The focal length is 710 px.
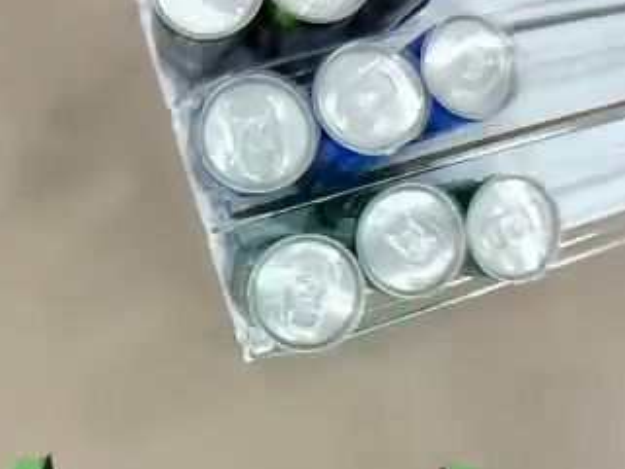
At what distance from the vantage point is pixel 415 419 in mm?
462

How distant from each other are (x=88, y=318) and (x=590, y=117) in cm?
37.6

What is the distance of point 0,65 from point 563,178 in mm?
386

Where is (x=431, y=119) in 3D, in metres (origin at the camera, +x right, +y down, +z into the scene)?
(0.058, -0.056, 0.335)

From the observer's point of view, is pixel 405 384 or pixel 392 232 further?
pixel 405 384

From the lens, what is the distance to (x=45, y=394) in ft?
1.370

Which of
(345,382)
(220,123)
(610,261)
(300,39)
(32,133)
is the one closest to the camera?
(220,123)

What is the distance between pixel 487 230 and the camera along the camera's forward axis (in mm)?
321

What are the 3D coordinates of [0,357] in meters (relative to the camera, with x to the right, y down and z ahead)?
(-0.198, 0.077, 0.412)

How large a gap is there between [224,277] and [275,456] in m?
0.124

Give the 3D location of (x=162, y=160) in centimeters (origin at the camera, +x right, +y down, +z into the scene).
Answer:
(-9.3, -4.7, 42.9)

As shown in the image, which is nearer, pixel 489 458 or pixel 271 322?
pixel 271 322

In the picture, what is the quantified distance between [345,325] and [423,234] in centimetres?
5.4

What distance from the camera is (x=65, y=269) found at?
16.51 inches

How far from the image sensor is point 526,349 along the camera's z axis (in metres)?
0.477

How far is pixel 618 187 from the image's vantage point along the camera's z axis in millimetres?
484

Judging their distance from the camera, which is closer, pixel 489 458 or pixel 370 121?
pixel 370 121

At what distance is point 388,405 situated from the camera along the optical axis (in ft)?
1.505

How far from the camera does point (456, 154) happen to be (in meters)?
0.460

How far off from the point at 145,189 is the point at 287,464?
202 millimetres

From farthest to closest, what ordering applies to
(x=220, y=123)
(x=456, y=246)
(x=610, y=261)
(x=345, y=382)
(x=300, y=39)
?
1. (x=610, y=261)
2. (x=345, y=382)
3. (x=300, y=39)
4. (x=456, y=246)
5. (x=220, y=123)

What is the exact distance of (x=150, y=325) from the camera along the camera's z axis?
0.430 m

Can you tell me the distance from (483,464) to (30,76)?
0.406 m
